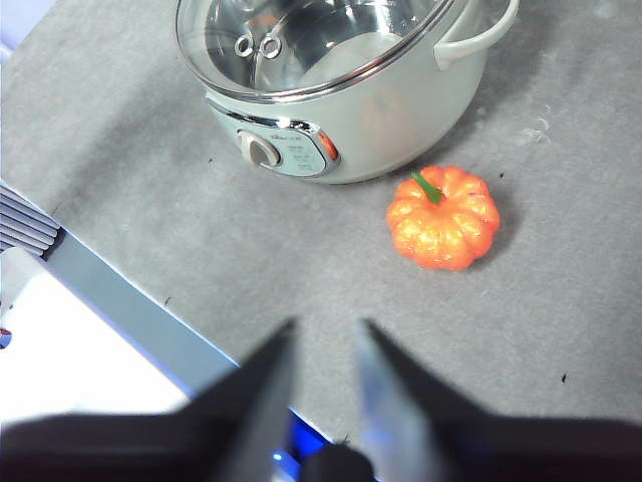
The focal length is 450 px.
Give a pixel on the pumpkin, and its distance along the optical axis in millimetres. (441, 217), 329mm
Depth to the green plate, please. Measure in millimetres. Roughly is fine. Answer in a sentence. I don't see a green plate.
